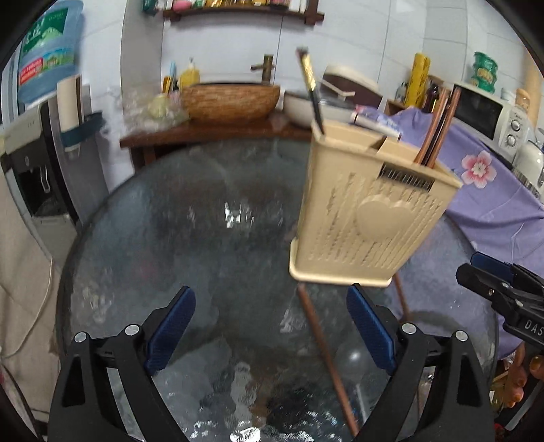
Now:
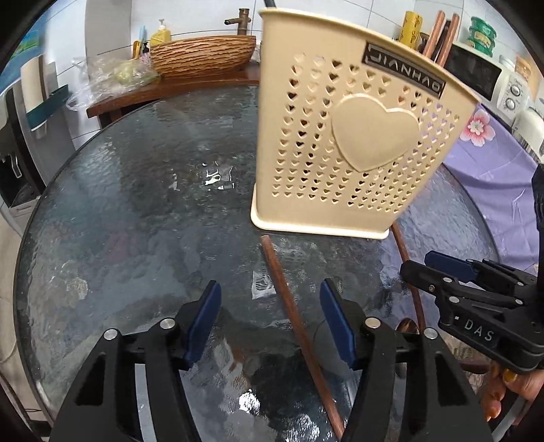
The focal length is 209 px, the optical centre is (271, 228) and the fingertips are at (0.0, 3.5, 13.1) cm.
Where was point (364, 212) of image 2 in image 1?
[372, 268]
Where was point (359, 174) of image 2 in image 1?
[370, 243]
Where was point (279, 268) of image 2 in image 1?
[311, 307]
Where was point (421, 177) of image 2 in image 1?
[414, 242]
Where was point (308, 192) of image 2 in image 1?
[334, 257]
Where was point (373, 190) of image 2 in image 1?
[379, 253]
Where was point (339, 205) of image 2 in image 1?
[355, 264]
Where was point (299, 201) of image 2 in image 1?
[327, 262]
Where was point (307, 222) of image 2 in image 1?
[331, 275]
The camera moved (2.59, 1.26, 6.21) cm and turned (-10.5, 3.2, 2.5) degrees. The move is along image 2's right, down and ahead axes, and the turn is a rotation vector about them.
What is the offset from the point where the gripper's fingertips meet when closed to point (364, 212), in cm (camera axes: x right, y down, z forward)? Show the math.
Same point in image 1: (372, 268)
Lens distortion: too large to triangulate
Depth by eye ≈ 15.5 cm
Right of the camera ≈ 7.5 cm
Down from the camera ≈ -1.3 cm
From the fingertips = (right, down, depth) − fingertips = (7.5, -1.3, 15.5) − (0.0, 3.5, 13.1) = (7.5, -4.8, 2.4) cm
Between the fingers? no
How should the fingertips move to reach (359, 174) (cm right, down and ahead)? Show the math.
Same point in image 1: (370, 243)
Lens distortion: too large to triangulate
Depth by eye ≈ 12.5 cm
Right of the camera ≈ 5.8 cm
Down from the camera ≈ -3.6 cm
From the fingertips = (right, down, depth) − fingertips = (5.8, -3.6, 12.5) − (0.0, 3.5, 13.1) = (5.8, -7.1, -0.6) cm
Between the fingers? no
